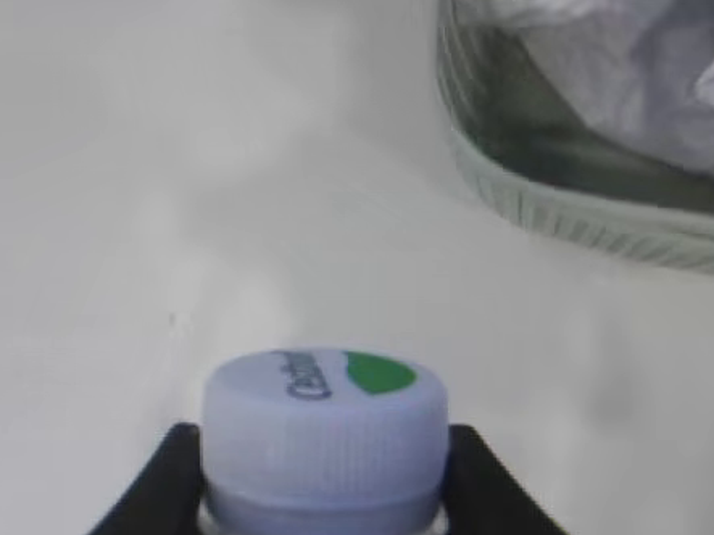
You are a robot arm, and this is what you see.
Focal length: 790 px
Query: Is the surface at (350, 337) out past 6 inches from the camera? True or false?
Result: true
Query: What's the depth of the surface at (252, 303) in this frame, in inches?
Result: About 11.3 inches from the camera.
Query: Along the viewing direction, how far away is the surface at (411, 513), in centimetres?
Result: It's roughly 9.2 centimetres from the lens.
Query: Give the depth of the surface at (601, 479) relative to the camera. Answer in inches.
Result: Around 10.3 inches.
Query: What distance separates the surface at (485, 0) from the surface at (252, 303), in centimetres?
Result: Around 13.1 centimetres.
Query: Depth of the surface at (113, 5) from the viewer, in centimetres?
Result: Looks like 31.4 centimetres.
